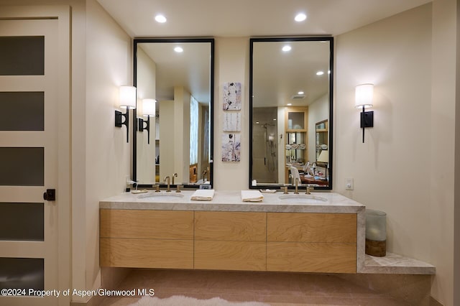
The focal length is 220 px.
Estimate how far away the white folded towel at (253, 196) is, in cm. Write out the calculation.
Edges: (240, 196), (263, 196)
Actual span ≈ 21.0 cm
Span in pixels = 263 - 240 = 23 px
Distance = focal length * actual span / span in pixels = 220 * 21.0 / 23 = 200.9 cm
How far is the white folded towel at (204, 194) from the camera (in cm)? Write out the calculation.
Edges: (191, 195), (214, 195)
Actual span ≈ 21.8 cm
Span in pixels = 214 - 191 = 23 px
Distance = focal length * actual span / span in pixels = 220 * 21.8 / 23 = 208.5 cm
